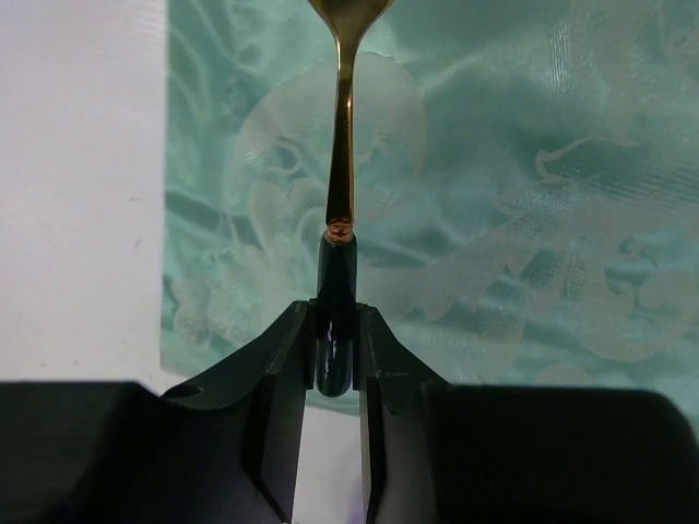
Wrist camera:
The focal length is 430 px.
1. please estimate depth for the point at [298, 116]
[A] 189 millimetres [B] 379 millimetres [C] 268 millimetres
[A]
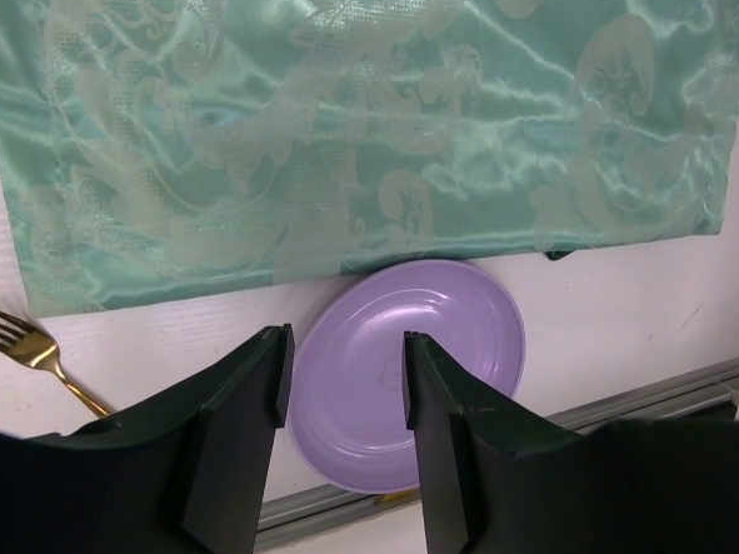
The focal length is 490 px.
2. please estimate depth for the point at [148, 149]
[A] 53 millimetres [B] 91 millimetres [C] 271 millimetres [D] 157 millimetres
[C]
